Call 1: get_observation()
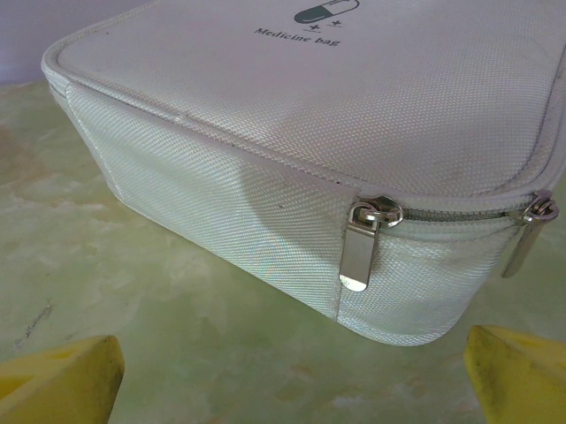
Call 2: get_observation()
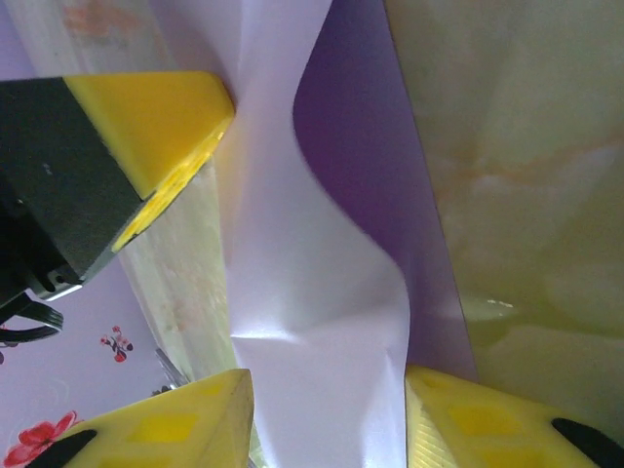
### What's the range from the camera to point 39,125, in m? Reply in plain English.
About 0.097 m from the camera.

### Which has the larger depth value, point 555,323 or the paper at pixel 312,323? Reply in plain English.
The paper at pixel 312,323 is more distant.

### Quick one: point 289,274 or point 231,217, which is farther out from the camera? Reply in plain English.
The farther one is point 231,217.

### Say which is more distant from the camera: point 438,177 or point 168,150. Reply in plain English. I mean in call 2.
Point 168,150.

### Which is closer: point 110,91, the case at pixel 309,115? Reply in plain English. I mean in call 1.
It's the case at pixel 309,115.

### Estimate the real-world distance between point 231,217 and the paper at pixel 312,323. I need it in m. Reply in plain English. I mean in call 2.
About 0.055 m, straight-line.

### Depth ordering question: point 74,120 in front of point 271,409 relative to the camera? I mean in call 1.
no

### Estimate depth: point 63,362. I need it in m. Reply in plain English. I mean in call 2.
The camera is 0.655 m from point 63,362.

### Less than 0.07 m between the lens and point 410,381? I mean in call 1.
no

